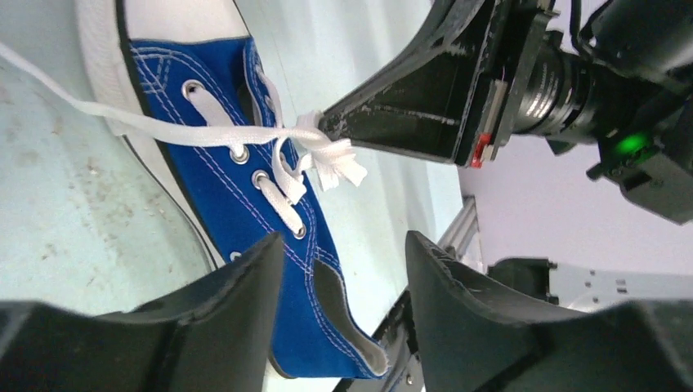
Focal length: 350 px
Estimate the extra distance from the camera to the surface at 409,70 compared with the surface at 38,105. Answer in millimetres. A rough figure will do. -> 48mm
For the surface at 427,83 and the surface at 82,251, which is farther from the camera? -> The surface at 427,83
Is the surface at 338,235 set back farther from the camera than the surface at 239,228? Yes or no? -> Yes
